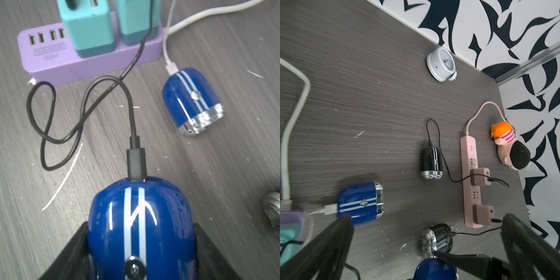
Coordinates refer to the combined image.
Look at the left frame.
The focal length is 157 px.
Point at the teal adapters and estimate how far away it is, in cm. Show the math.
Position in the image: (89, 29)
Endpoints: (66, 30), (111, 21)
Size in pixels = √((111 − 66)² + (30 − 21)²) = 46 px
Physical size ≈ 3.9 cm
Distance = focal length × physical size ÷ size in pixels = 157 × 3.9 ÷ 46 = 13.3 cm
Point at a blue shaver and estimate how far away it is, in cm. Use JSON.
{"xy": [140, 218], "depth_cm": 6.9}
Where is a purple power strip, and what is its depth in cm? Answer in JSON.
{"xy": [89, 63], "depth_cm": 17.6}
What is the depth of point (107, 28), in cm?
14.6
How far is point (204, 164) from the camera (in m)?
0.190
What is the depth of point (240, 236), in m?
0.179
